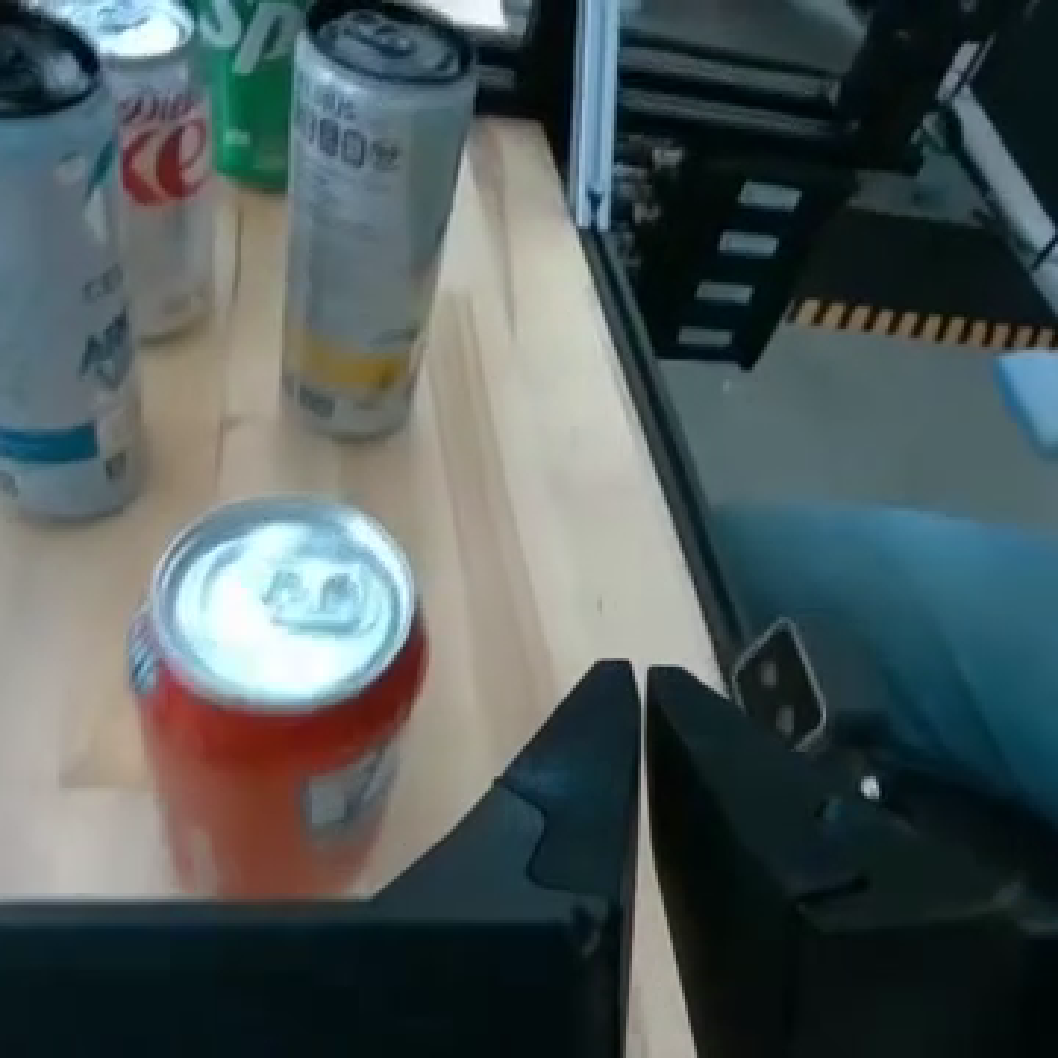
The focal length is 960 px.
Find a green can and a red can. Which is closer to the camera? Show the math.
Green can: pixel (257, 107), depth ~ 44.4 cm
Red can: pixel (274, 642), depth ~ 19.5 cm
Depths: 19.5 < 44.4
Answer: red can
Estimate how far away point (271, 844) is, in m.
0.22
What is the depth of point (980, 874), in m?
0.06
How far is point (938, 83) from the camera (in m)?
0.63
